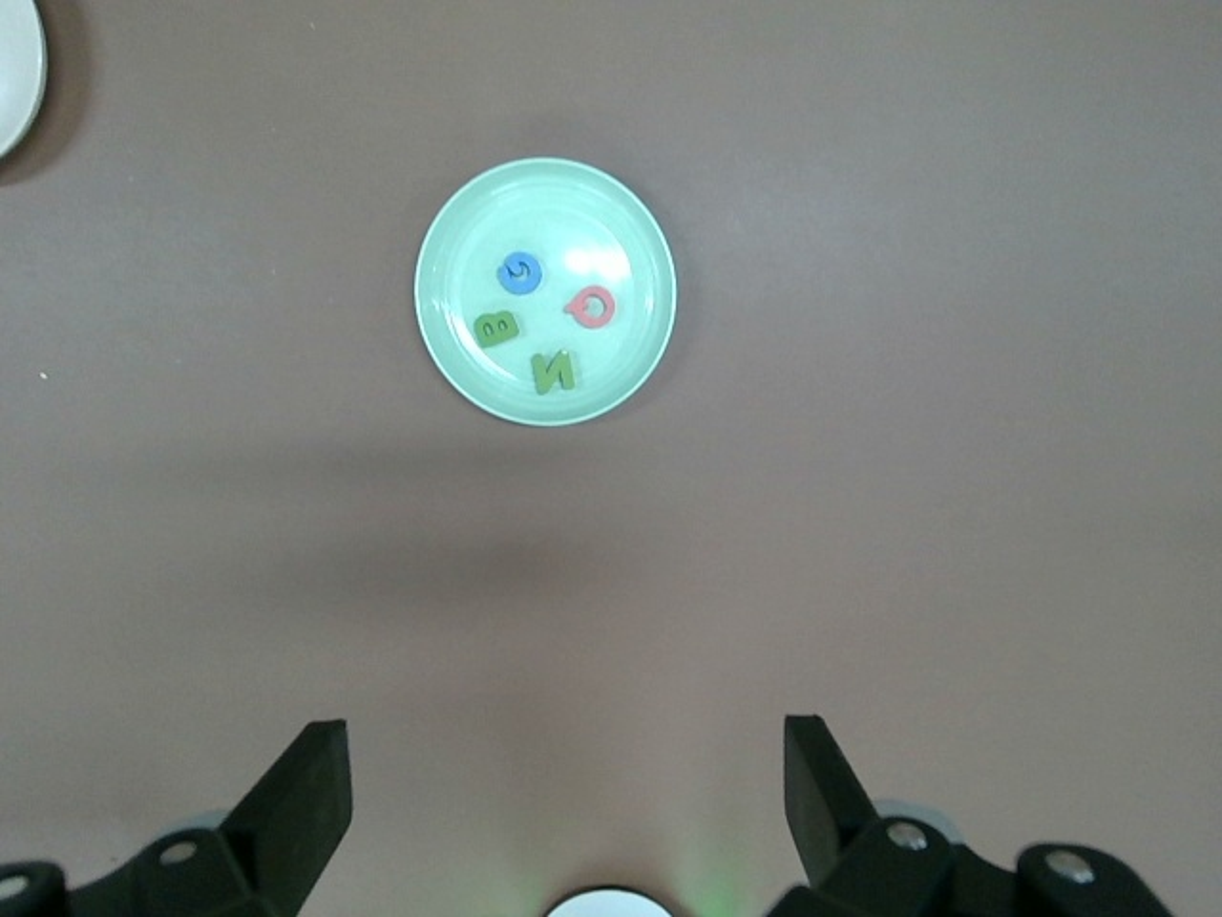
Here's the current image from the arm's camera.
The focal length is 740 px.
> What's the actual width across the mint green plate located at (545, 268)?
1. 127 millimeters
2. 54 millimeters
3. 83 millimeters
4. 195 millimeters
4
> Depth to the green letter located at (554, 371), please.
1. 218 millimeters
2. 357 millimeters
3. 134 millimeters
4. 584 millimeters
4
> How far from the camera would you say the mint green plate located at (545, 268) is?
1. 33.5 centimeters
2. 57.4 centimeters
2
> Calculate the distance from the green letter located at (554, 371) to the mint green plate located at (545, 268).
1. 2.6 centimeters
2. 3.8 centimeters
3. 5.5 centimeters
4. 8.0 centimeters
4
